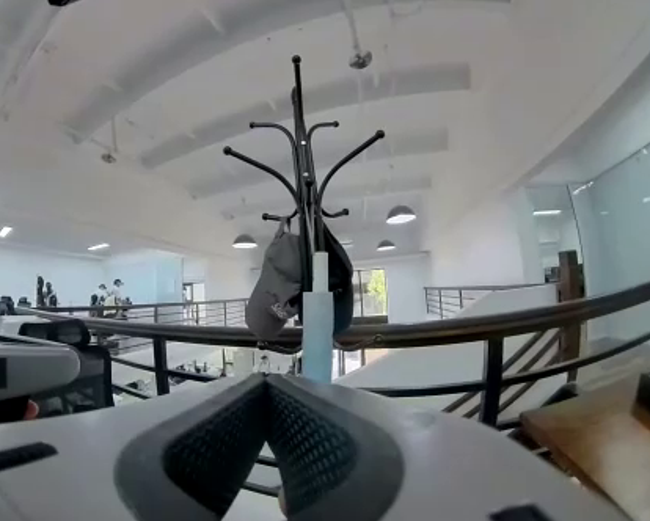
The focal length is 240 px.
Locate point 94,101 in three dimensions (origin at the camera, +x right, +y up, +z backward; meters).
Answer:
(-2.922, 2.262, -1.881)

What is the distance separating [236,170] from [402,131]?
3194mm

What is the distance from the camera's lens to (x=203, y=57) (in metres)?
1.959

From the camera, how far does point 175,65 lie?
6.344 ft

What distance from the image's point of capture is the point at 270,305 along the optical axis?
1.782ft

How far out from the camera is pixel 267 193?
535.2 centimetres

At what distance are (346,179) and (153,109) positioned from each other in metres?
3.827

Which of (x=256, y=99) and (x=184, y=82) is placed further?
(x=256, y=99)

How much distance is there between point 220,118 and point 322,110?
1.579 metres

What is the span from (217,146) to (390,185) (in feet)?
12.120

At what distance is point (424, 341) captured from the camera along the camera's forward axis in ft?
2.672

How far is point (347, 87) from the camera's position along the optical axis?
9.647ft

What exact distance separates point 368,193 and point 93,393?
5.668 meters

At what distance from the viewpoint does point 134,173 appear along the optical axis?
3705mm

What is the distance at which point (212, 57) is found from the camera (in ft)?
6.521

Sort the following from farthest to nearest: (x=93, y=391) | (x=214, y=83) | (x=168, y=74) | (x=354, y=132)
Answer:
(x=354, y=132), (x=214, y=83), (x=168, y=74), (x=93, y=391)

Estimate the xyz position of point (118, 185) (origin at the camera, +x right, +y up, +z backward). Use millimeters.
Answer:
(-4291, 1684, -3716)

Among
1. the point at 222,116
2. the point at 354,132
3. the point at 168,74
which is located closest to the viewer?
the point at 168,74

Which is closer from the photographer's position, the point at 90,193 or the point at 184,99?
the point at 184,99

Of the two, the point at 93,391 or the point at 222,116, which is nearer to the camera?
the point at 93,391

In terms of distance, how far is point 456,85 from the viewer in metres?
2.852

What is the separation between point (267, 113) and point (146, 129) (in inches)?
78.68

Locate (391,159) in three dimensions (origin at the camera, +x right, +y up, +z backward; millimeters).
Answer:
(1330, 1921, -4479)
